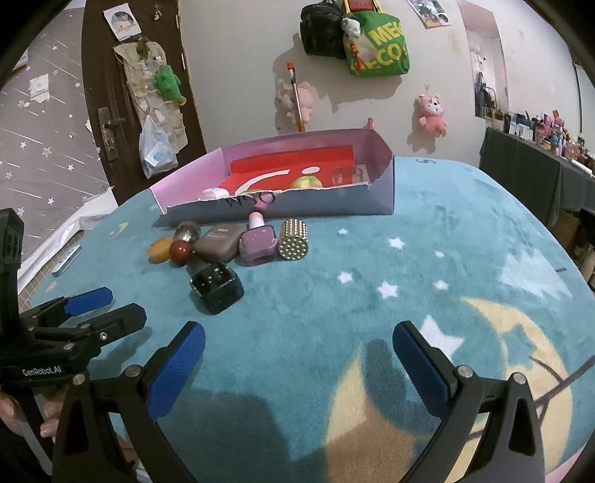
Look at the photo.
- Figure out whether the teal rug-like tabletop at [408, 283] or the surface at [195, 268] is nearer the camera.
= teal rug-like tabletop at [408, 283]
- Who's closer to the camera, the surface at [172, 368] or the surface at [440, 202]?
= surface at [172, 368]
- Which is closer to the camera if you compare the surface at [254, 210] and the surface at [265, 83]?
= surface at [254, 210]
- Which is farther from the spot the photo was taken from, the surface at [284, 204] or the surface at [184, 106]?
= surface at [184, 106]
